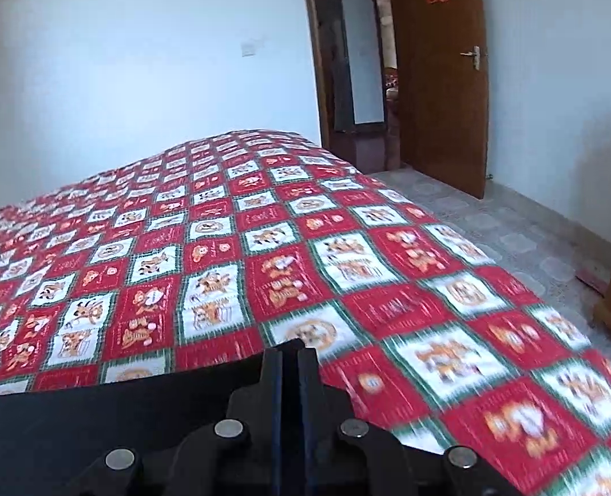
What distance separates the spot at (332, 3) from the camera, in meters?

~3.35 m

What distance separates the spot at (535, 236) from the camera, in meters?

~1.66 m

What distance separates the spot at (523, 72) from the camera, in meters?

~1.55 m

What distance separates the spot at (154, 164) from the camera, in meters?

~1.22 m

